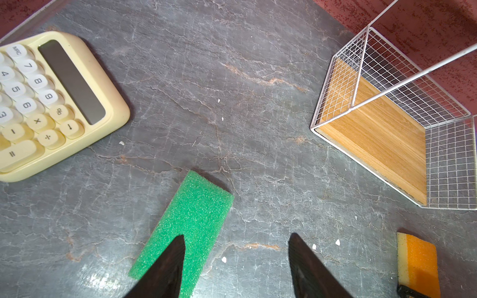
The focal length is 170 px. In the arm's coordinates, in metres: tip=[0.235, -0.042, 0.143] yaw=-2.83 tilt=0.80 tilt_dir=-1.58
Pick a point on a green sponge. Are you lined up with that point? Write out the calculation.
Green sponge: pixel (196, 214)
Where the gripper would land if lowered straight down: (204, 221)
Offset right in the image ≈ -0.010 m
Offset up in the image ≈ 0.007 m
Image right, in the arm's axes = (cos(yaw), sin(yaw)) = (cos(-2.83), sin(-2.83)) = (-0.952, -0.307)
Image up, in the arm's axes = (-sin(yaw), cos(yaw)) = (0.307, -0.952)
Move = offset right × image right + offset up × image up = -0.010 × (-0.952, -0.307) + 0.007 × (0.307, -0.952) = (0.012, -0.004) m
New position = tip + move = (0.235, -0.042) + (0.012, -0.004) = (0.247, -0.046) m
Distance to move = √(0.012² + (-0.004)²) = 0.013 m
Lined up (within 0.02 m)? 0.013 < 0.02, so yes
